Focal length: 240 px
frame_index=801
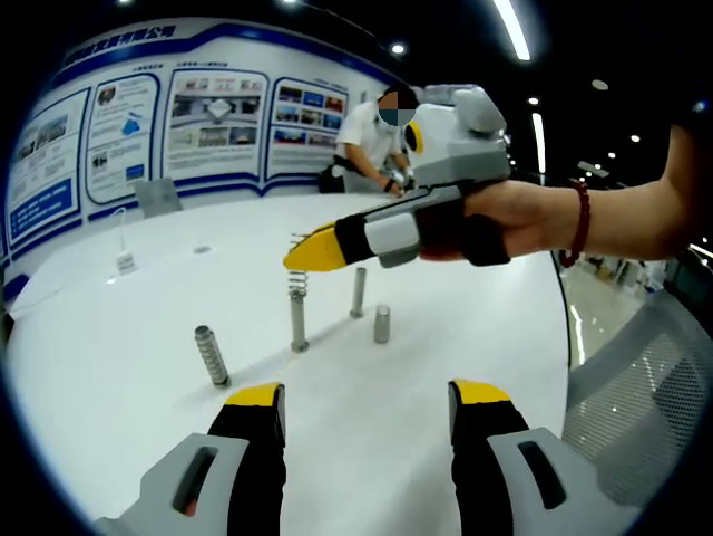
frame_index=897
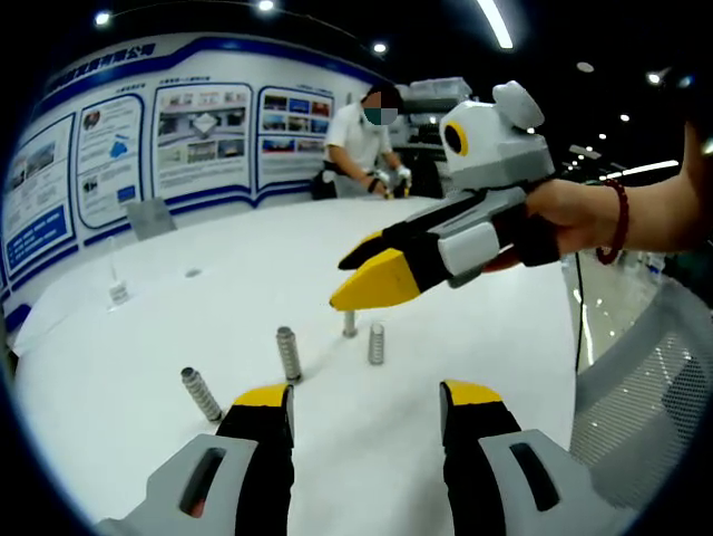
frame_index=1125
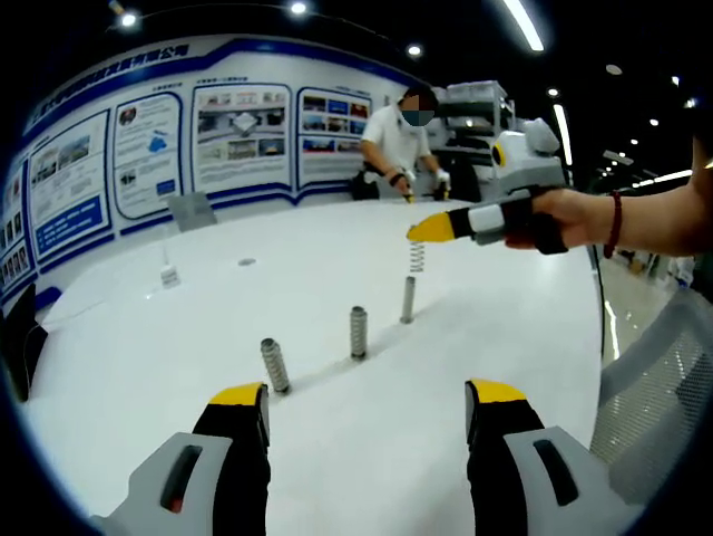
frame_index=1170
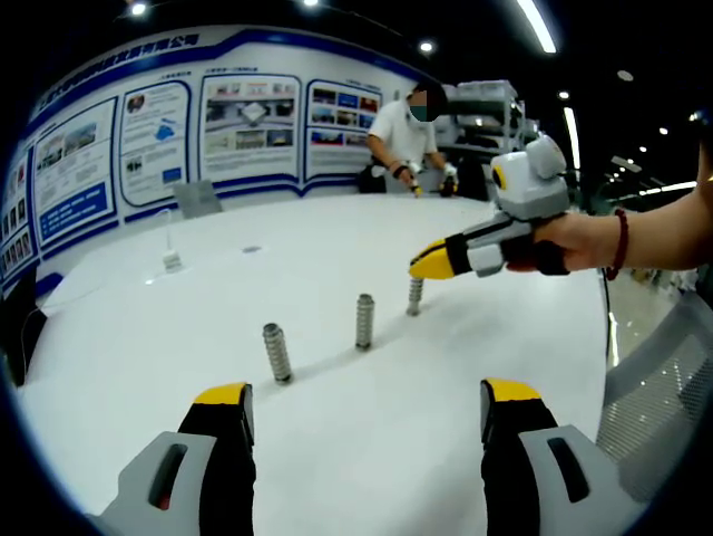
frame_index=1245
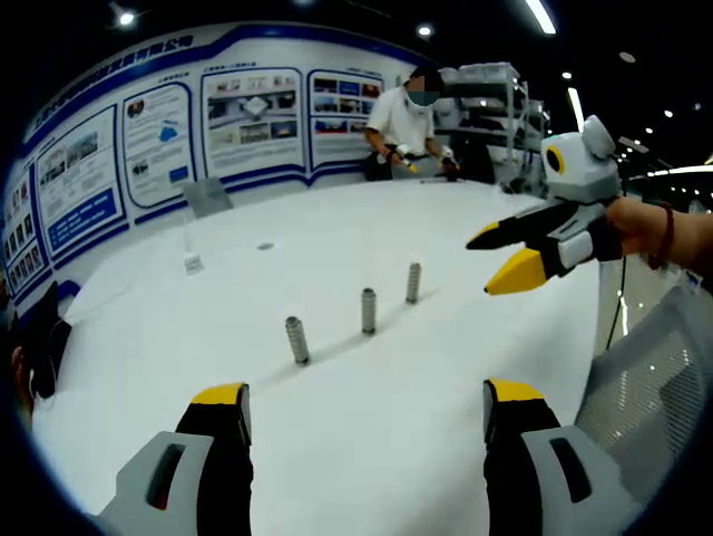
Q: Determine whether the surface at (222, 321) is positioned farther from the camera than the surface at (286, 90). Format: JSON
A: {"result": false}
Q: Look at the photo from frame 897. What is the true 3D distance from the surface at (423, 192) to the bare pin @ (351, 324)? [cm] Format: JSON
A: {"result_cm": 224.3}
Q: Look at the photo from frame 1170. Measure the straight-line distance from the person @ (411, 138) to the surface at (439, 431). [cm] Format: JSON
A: {"result_cm": 161.7}
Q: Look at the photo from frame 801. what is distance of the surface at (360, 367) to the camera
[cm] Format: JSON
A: {"result_cm": 20.1}
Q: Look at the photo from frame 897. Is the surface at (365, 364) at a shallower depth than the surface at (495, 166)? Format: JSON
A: {"result": false}
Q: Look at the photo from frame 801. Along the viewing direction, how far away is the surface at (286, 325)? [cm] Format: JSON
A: {"result_cm": 24.3}
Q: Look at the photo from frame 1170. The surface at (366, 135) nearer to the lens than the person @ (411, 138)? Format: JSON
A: {"result": false}
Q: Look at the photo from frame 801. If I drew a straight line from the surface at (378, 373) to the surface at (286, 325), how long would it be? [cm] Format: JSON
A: {"result_cm": 11.2}
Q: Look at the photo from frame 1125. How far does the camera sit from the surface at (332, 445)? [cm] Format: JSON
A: {"result_cm": 13.9}
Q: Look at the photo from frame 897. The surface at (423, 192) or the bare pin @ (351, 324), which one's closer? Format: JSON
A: {"result": "bare pin @ (351, 324)"}
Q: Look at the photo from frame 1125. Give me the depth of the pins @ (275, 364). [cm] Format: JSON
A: {"result_cm": 16.5}
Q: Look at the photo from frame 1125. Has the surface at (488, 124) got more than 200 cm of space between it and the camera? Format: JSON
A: {"result": true}
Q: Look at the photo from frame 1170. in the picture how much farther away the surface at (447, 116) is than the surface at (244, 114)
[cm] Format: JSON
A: {"result_cm": 112.5}
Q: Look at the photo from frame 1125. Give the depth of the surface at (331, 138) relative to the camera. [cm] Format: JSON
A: {"result_cm": 222.8}
